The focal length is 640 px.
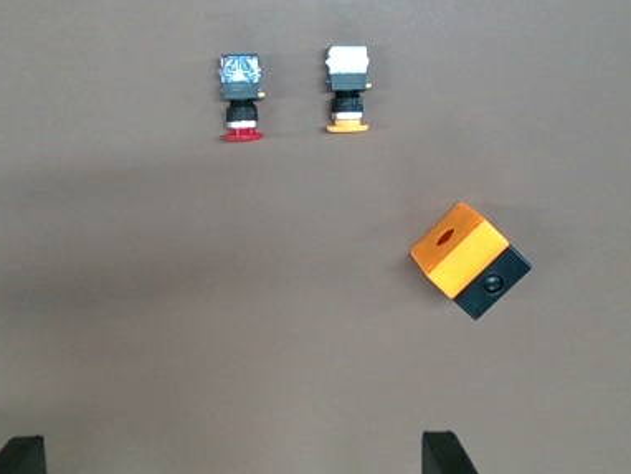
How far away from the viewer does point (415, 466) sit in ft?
2.335

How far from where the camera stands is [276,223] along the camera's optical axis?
626mm

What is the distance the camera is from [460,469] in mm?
132

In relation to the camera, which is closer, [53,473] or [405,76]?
[405,76]

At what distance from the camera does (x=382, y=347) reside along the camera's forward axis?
2.197ft

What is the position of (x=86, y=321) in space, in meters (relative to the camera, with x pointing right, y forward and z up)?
(-0.233, 0.640, -0.086)

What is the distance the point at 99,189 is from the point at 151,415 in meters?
0.247

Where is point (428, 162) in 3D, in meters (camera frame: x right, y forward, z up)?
(0.108, 0.620, 0.072)

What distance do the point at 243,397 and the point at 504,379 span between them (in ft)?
0.901

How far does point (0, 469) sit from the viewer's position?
0.421 feet

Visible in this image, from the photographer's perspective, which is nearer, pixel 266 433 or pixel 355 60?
pixel 355 60

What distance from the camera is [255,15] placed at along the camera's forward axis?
57.2 cm

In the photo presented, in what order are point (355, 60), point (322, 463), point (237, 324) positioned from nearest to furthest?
1. point (355, 60)
2. point (237, 324)
3. point (322, 463)

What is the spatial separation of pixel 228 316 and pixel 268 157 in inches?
6.58

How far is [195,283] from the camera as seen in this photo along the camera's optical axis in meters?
0.637

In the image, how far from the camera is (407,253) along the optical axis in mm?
644

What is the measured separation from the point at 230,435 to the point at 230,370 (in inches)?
2.99

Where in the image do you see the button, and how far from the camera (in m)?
(240, 98), 0.566 m
